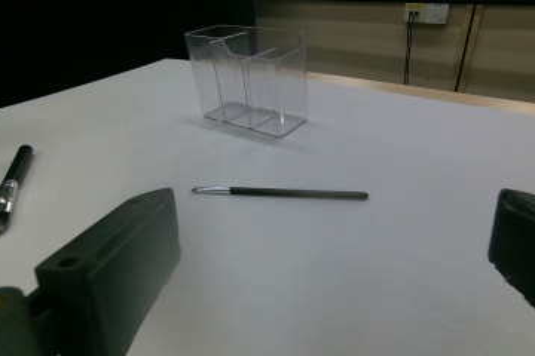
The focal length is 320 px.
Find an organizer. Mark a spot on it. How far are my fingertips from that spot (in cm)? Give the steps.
Where the fingertips would meet: at (329, 196), depth ≈ 11.2 cm
Organizer: at (248, 60), depth ≈ 31.9 cm
Ahead = object depth - fingertip depth = 31.9 - 11.2 = 20.7 cm
Right of the fingertips ≈ -6.3 cm
Down from the fingertips ≈ -12.3 cm
Distance = sqrt(ahead^2 + right^2 + down^2) = sqrt(20.7^2 + (-6.3)^2 + (-12.3)^2) = 24.9 cm
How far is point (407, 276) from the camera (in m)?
0.198
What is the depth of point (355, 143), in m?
0.341
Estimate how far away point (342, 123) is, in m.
0.380
